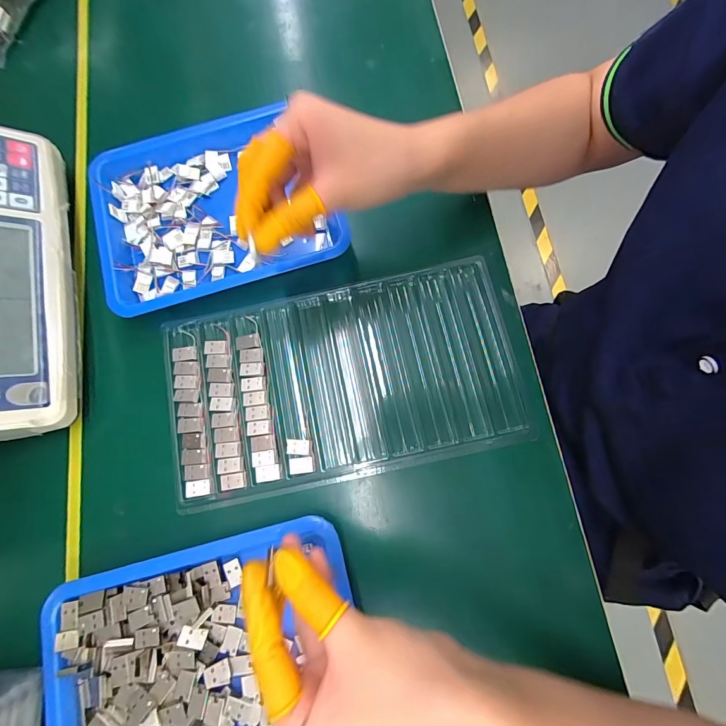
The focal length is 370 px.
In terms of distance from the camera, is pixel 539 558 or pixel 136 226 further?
pixel 136 226

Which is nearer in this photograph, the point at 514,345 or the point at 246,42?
the point at 514,345

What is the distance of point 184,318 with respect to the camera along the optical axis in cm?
33.8

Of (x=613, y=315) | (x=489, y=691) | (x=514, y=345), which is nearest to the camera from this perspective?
(x=489, y=691)

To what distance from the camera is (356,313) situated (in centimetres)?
33.5

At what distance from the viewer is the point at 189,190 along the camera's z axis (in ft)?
1.19

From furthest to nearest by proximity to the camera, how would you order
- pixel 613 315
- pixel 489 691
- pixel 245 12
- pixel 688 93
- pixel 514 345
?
pixel 245 12 > pixel 514 345 > pixel 613 315 > pixel 688 93 > pixel 489 691

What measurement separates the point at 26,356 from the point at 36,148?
0.20m

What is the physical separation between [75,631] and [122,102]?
0.56m

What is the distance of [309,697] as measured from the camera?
174 millimetres

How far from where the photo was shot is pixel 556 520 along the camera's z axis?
295 millimetres

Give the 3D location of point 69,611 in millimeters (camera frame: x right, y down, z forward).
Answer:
(-207, 175, 264)

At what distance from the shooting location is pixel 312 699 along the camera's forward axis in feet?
0.57

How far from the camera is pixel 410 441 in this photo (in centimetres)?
30.4

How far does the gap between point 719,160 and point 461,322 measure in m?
0.18

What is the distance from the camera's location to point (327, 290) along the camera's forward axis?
0.34 meters

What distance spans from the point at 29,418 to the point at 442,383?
323mm

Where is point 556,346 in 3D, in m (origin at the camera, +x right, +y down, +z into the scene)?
(0.202, -0.018, 0.391)

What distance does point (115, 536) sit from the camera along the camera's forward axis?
0.29 meters

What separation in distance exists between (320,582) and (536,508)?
193 mm

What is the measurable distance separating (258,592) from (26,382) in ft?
0.82

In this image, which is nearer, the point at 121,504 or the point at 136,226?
the point at 121,504

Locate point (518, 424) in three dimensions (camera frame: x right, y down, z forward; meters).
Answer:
(0.125, 0.050, 0.300)
